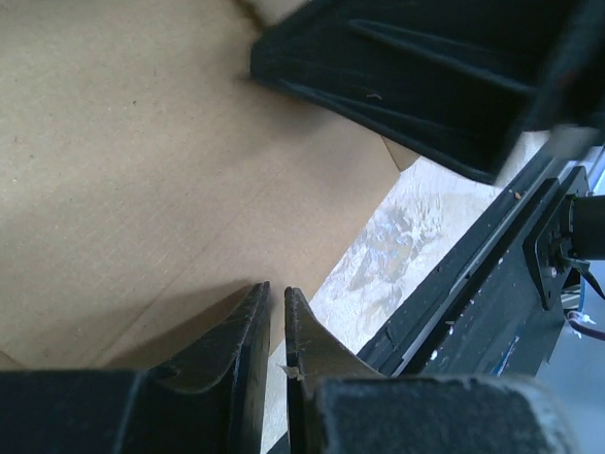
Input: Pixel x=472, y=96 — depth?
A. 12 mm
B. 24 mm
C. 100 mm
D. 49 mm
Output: C
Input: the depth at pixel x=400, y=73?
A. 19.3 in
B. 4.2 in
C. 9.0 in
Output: B
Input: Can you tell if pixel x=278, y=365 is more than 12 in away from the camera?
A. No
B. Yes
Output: A
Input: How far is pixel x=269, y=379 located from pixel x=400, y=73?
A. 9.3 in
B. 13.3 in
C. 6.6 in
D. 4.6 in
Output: D
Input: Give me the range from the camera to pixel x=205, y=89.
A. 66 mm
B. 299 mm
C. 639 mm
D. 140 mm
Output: D
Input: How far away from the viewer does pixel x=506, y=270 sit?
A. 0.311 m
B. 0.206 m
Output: A
